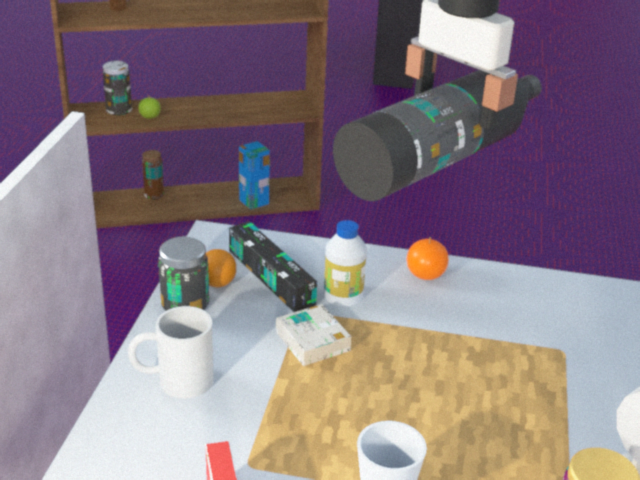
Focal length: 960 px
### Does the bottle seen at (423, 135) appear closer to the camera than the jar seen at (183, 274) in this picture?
yes

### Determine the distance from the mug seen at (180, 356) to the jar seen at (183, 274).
about 0.16 m

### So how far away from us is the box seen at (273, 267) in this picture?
about 1.38 m

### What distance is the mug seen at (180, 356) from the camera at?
about 1.17 m

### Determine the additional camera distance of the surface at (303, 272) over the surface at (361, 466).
about 0.34 m

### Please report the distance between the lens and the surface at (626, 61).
about 4.16 m

